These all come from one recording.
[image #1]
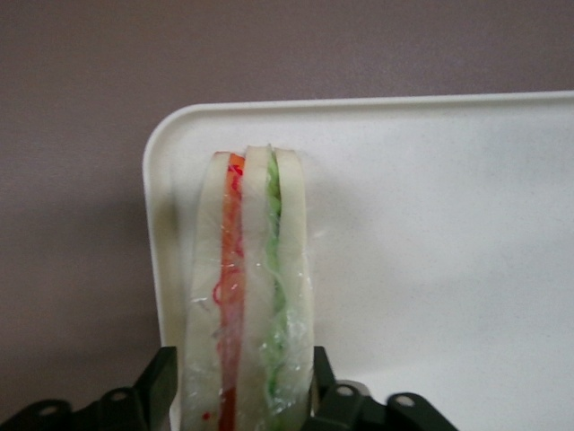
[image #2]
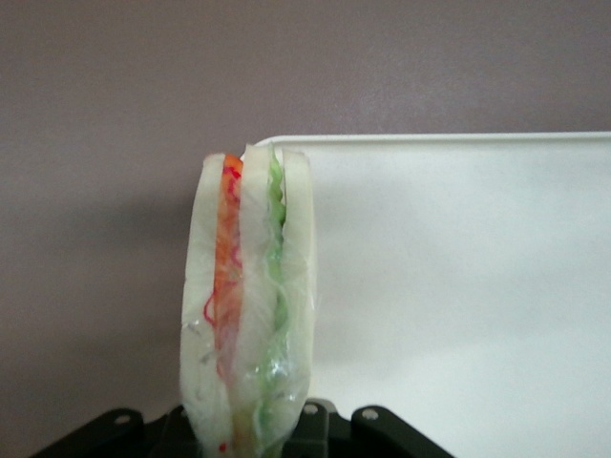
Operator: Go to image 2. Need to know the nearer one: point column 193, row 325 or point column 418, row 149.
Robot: point column 193, row 325
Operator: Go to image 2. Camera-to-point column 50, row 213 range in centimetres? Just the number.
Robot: 23.8
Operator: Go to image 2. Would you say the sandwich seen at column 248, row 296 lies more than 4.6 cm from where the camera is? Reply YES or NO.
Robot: YES
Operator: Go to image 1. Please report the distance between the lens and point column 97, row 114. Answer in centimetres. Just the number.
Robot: 19.0
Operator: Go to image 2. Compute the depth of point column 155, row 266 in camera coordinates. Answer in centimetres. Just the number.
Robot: 24.3
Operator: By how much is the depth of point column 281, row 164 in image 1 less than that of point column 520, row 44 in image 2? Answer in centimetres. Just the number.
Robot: 4.5
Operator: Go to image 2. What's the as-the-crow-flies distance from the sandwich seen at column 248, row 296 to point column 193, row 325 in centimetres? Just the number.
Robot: 1.8
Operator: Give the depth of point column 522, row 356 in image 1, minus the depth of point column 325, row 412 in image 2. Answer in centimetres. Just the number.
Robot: 9.4
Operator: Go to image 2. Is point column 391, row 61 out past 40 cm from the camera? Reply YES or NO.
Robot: NO
